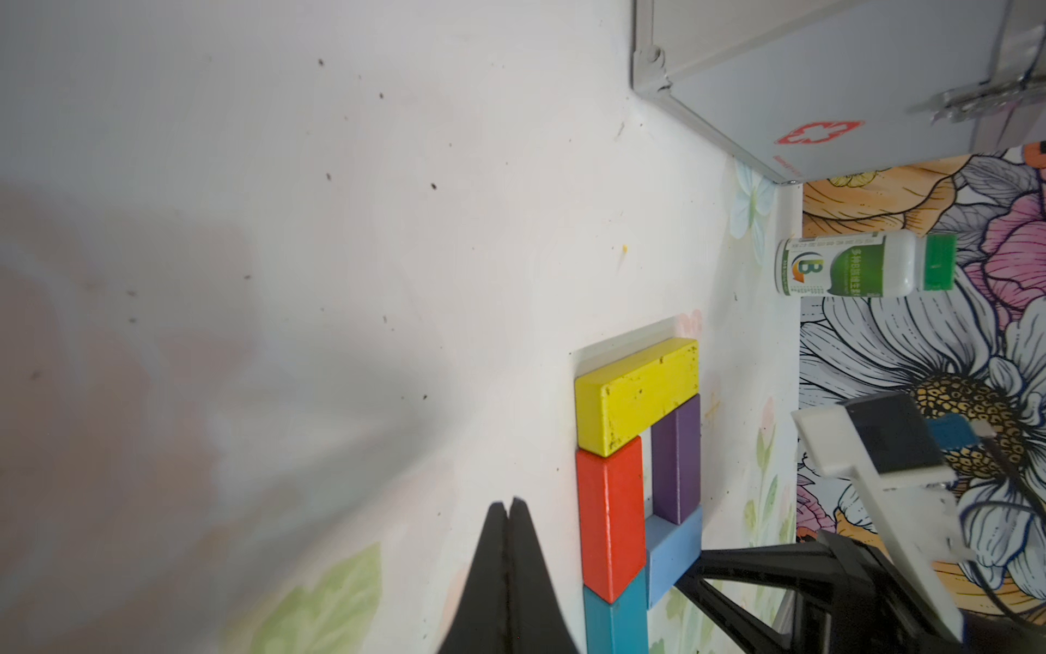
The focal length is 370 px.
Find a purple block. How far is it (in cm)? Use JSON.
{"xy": [677, 430], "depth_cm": 18.7}
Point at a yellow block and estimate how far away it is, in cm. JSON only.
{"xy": [637, 389], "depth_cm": 16.0}
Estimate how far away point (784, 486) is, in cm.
40.9
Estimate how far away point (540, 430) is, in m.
0.144
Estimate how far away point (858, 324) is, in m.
0.440
